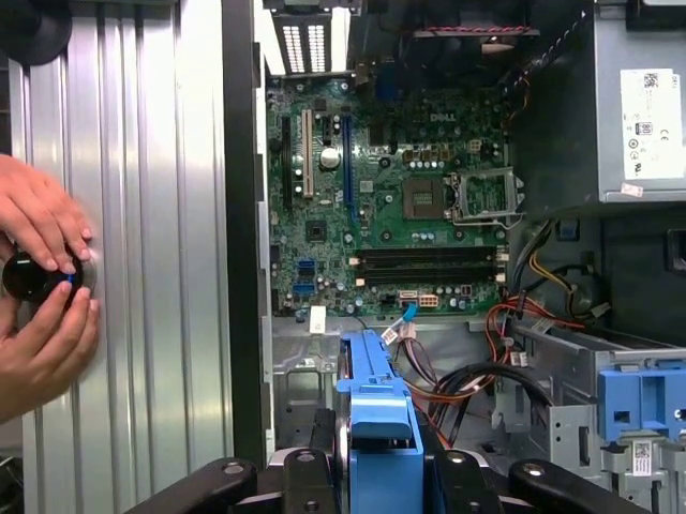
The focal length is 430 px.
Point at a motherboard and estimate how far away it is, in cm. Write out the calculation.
Location: (393, 197)
Edges: (393, 101), (395, 314)
Apparent span = √((395 − 393)² + (314 − 101)²) = 213 px
True span ≈ 22.0 cm
Depth = focal length × true span / apparent span = 430 × 22.0 / 213 = 44.4 cm
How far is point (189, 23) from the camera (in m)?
0.446
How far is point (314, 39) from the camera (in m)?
0.358
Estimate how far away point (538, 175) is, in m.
0.384
